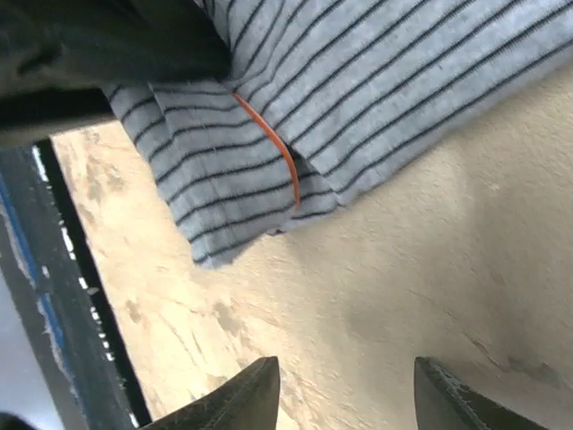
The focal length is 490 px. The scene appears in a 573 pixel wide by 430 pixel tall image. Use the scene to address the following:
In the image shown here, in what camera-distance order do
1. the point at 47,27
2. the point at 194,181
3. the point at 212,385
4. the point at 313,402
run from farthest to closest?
1. the point at 212,385
2. the point at 313,402
3. the point at 194,181
4. the point at 47,27

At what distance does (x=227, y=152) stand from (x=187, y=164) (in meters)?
0.011

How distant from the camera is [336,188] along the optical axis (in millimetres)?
139

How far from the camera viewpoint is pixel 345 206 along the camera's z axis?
0.151 meters

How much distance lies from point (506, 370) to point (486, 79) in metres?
0.078

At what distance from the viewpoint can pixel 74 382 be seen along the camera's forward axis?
0.342 m

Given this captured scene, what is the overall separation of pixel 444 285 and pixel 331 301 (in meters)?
0.045

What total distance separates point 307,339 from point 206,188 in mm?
78

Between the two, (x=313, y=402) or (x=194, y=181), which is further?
(x=313, y=402)

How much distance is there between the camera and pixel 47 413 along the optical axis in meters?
0.404

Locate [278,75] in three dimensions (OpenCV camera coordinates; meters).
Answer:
(-0.002, -0.038, 0.139)

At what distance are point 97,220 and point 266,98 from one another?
0.159 metres

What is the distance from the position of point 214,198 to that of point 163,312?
13.6cm

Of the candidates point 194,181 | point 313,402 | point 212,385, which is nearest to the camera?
point 194,181

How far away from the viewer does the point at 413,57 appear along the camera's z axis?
116 mm

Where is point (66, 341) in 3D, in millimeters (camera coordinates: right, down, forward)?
(-142, 83, 335)

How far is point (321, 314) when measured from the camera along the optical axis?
0.172 m

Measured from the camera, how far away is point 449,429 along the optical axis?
86 millimetres

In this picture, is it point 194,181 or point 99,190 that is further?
point 99,190

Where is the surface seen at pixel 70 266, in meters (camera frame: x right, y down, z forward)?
(-0.124, 0.030, 0.300)

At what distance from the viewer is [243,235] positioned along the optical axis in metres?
0.136

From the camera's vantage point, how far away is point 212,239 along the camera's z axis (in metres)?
0.133

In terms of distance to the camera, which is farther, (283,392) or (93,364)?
(93,364)
